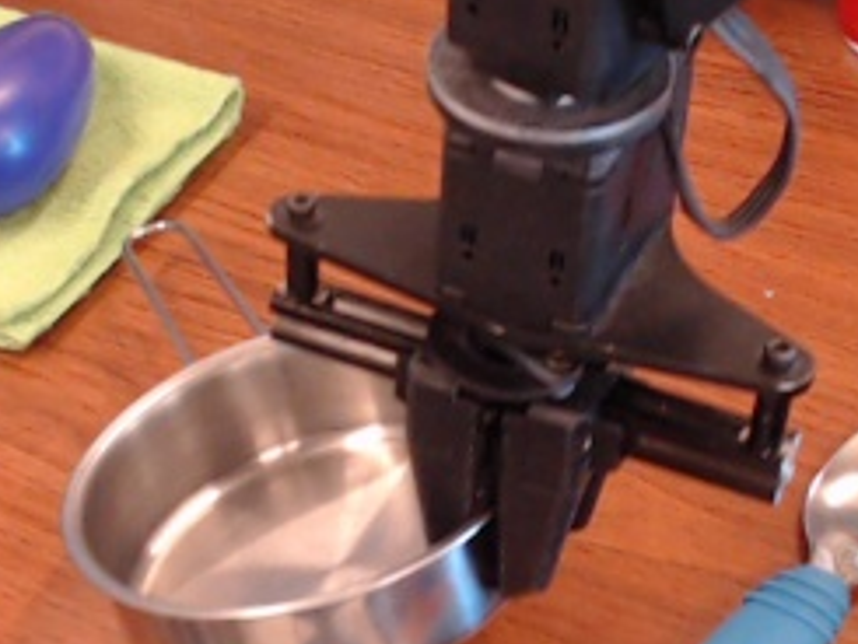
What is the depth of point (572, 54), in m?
0.328
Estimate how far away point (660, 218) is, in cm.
38.8
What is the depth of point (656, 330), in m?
0.367
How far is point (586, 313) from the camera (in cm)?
36.2
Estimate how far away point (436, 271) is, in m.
0.370
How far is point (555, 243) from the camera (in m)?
0.353
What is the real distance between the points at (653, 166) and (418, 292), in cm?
4.7
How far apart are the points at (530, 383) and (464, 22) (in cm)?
7.3
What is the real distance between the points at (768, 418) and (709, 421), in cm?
1.3
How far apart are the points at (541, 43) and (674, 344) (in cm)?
6.1
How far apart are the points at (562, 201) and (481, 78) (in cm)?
2.4
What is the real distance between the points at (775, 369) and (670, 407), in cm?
2.6
